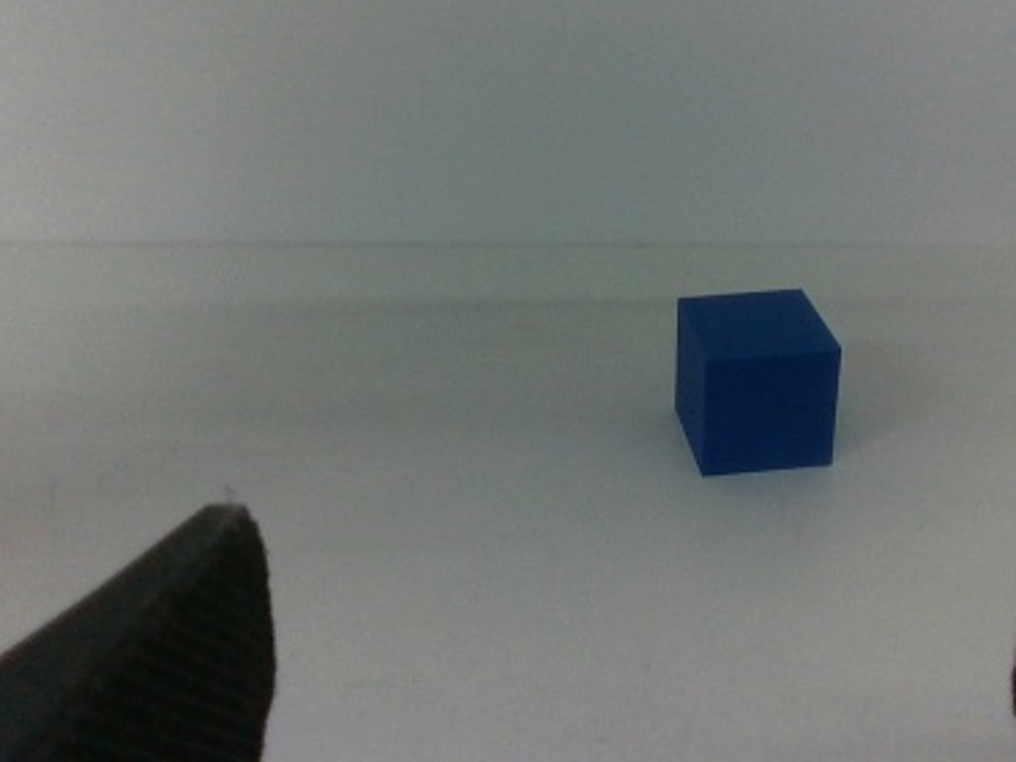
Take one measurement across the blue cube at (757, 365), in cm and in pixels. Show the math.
Real size ≈ 6.8 cm
Edges: (757, 293), (757, 471)
Size in the image = 471 − 293 = 178 px
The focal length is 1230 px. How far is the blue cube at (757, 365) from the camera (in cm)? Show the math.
Depth = focal length × real size / size in the image = 1230 × 6.8 / 178 = 47.0 cm
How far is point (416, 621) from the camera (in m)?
0.391
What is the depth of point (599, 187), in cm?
63.7
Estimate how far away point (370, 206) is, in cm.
64.6
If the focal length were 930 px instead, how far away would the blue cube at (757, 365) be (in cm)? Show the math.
Depth = focal length × real size / size in the image = 930 × 6.8 / 178 = 35.5 cm
